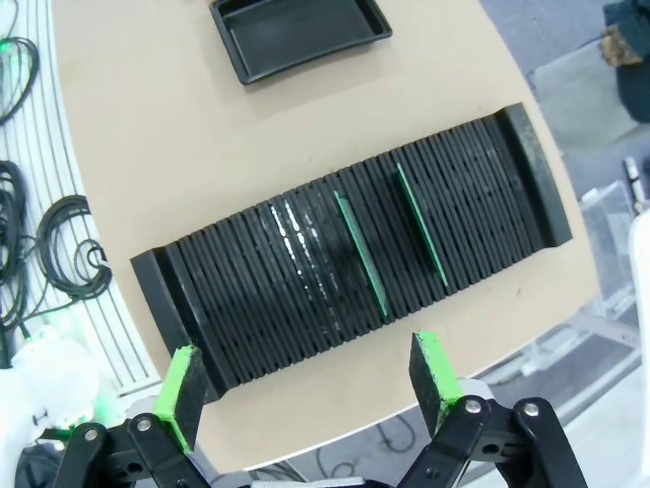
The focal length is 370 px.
What is the distance between the camera and the long black rack near (345, 276)?
Close to 15 inches.
how far is point (392, 74) from point (68, 423) in real life
Just about 28 inches.
Where along the depth axis is point (392, 74), counting from the camera?
About 16 inches.
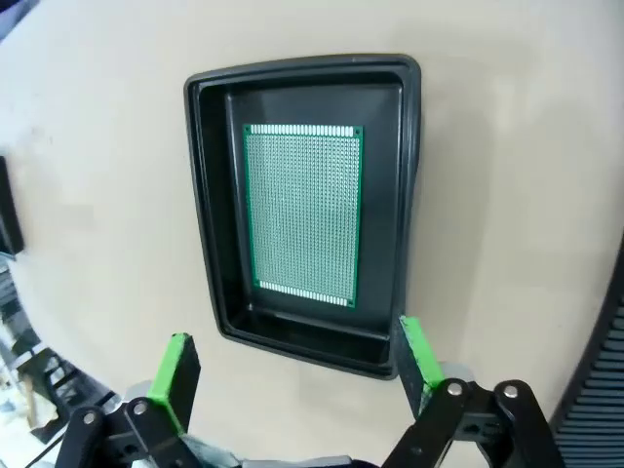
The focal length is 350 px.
What is the distance between the camera and the black ESD tray near (409, 175)?
Close to 6 inches.
how far is the green BCB near (304, 214) from the black ESD tray near (409, 175) in real life
Just about 3 inches.
Where along the depth axis is point (513, 216), counting from the camera?
About 7 inches.
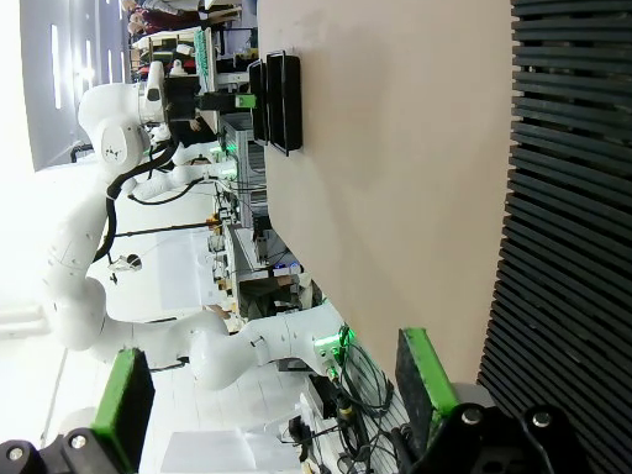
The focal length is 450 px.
What is the distance between the camera and the long black ribbed rack near (589, 172)?
Close to 8 inches.
how far is the long black ribbed rack near (589, 172) from point (338, 473) in real life
Just about 47 inches.
Where along the depth axis is point (504, 179), counting from the camera?
About 12 inches.
